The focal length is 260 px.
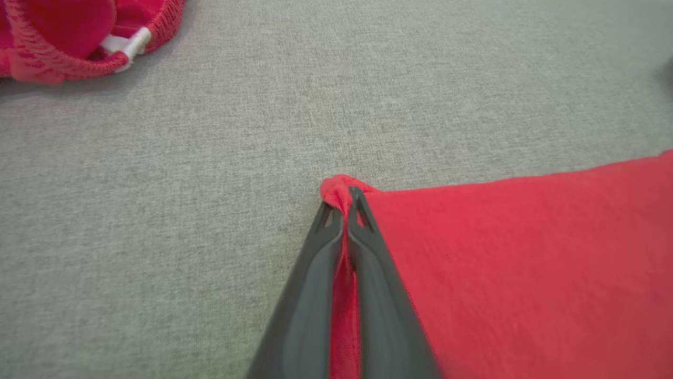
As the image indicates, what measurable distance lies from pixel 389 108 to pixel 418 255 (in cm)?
7.4

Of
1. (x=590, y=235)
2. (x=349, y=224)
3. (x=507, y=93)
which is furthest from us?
(x=507, y=93)

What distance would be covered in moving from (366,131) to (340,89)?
30mm

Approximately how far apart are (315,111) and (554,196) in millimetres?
118

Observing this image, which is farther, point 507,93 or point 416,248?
point 507,93

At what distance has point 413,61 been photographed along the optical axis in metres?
0.150

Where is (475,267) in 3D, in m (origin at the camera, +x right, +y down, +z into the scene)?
(0.054, 0.033, 0.098)

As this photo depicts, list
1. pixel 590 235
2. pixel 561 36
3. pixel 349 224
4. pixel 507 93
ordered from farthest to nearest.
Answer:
1. pixel 561 36
2. pixel 507 93
3. pixel 590 235
4. pixel 349 224

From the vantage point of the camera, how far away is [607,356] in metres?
0.086

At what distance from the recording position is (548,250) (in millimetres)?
102

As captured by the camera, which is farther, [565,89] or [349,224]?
[565,89]

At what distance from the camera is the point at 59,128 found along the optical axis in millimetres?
117

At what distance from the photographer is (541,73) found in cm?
15.5

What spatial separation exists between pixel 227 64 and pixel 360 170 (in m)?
0.095

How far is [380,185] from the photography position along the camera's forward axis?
0.114m

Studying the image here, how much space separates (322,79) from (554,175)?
0.126m

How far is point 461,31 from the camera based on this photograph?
16.9 centimetres

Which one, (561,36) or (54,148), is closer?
(54,148)

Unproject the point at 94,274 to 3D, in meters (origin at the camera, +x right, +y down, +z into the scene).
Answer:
(-0.091, 0.035, 0.092)

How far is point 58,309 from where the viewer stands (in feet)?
0.284

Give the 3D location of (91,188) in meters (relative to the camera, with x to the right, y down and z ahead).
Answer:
(-0.105, 0.003, 0.105)

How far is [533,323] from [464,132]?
0.284 ft

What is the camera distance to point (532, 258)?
0.328 feet
